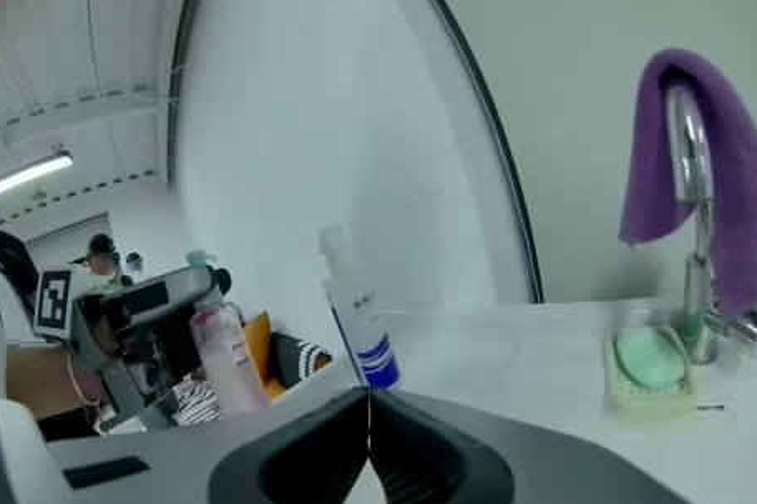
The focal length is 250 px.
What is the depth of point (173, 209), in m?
2.669
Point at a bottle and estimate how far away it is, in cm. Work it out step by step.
Position in the image: (354, 304)
Edge pixels: (333, 316), (376, 301)
Apparent span = sqrt((376 - 333)**2 + (316 - 301)**2) = 46 px
True span ~ 5.6 cm
Distance = focal length * true span / apparent span = 250 * 5.6 / 46 = 30.4 cm
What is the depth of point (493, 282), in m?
0.362
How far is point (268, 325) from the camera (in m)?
1.147
